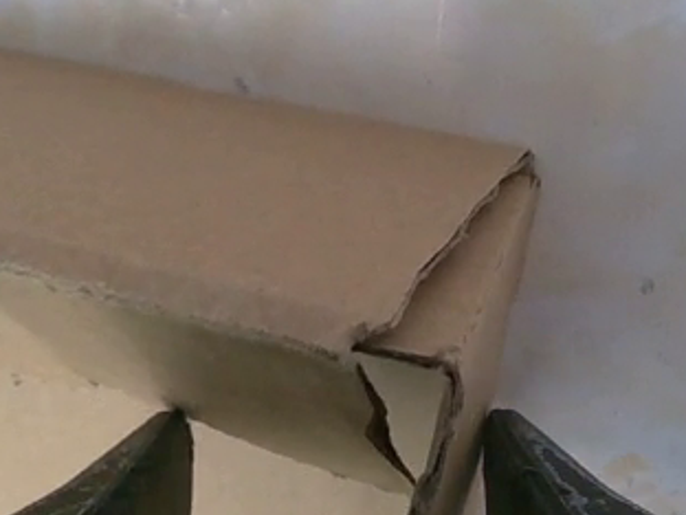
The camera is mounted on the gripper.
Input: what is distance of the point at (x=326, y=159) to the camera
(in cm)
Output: 13.2
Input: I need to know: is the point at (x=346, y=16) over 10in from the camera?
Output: nope
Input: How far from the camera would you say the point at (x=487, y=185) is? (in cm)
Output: 12.7
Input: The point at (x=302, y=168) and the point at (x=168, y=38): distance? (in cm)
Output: 4.1
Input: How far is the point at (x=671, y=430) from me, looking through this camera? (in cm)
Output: 14.4
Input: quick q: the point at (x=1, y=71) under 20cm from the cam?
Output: yep
